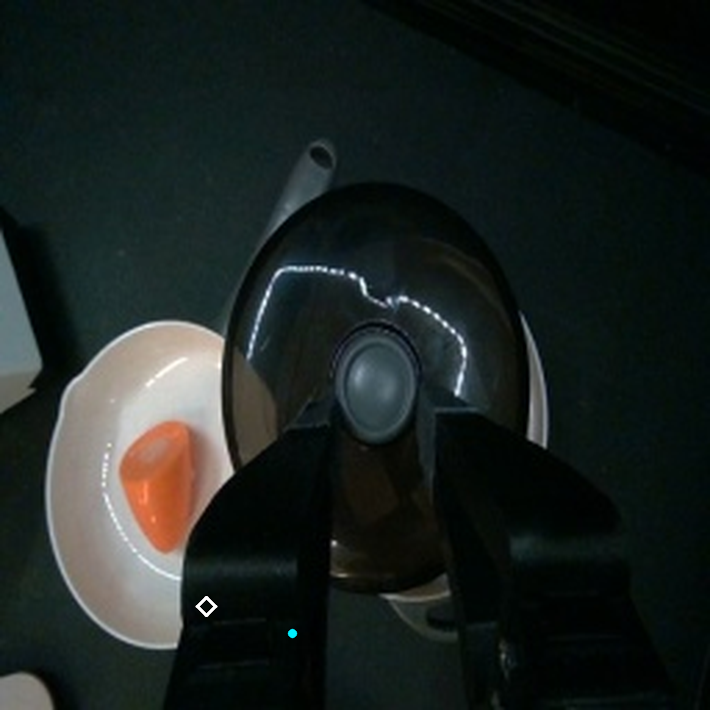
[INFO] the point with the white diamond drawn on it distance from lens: 71 millimeters
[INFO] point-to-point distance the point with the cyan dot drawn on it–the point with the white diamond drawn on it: 14 millimeters
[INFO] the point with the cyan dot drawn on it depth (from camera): 71 millimeters
